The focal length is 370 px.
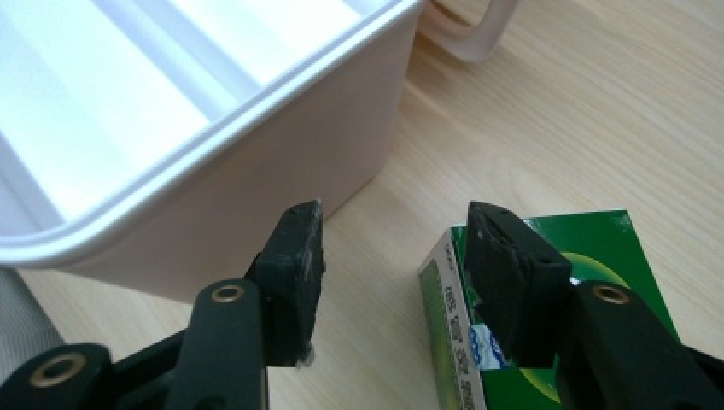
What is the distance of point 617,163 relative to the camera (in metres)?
0.25

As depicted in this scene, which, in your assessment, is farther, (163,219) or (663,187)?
(663,187)

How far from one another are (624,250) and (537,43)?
0.20 metres

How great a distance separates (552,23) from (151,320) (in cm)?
35.0

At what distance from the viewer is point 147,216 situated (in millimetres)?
93

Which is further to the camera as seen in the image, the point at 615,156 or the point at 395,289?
the point at 615,156

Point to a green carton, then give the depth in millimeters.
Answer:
[598, 248], 144 millimeters

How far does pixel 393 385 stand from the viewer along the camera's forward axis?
0.19 m

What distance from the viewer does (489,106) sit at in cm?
26.1

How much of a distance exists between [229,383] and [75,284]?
0.21m

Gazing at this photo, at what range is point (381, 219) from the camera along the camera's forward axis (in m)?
0.23

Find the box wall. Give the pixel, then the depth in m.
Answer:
(256, 197), 0.135 m

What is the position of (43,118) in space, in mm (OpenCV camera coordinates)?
(-108, -29, 126)

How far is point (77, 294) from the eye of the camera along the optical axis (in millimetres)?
205

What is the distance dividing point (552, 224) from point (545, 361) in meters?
0.08

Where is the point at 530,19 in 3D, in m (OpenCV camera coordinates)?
(0.135, -0.148, 0.294)

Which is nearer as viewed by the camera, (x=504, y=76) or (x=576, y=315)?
(x=576, y=315)

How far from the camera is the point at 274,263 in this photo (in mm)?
70

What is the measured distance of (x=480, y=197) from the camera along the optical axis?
235 millimetres
